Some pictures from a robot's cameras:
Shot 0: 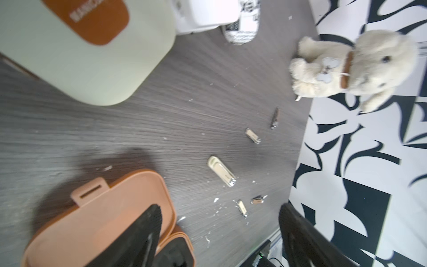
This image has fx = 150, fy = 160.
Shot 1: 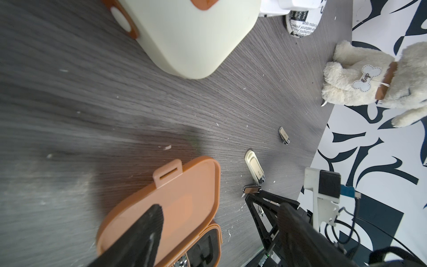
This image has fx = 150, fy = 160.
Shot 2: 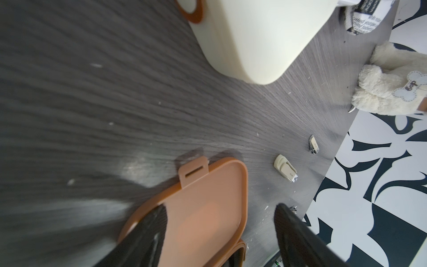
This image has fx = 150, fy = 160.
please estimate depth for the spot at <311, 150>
31 centimetres

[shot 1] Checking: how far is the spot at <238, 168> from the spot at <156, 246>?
16 centimetres

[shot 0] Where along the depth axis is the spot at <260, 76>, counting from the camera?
31 centimetres

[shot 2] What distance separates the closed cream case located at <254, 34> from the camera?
6 centimetres

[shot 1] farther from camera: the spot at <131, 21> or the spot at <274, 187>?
The spot at <274, 187>

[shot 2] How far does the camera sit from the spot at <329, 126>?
34 centimetres

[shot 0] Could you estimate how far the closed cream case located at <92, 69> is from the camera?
10 centimetres

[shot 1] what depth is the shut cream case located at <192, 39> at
9 centimetres

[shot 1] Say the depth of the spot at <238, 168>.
23 centimetres

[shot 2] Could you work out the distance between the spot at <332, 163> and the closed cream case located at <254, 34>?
80 centimetres

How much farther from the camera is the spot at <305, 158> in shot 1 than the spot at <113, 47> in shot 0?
44 centimetres

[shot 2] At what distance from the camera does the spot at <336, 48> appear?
20 centimetres

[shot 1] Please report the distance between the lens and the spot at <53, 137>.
8 centimetres

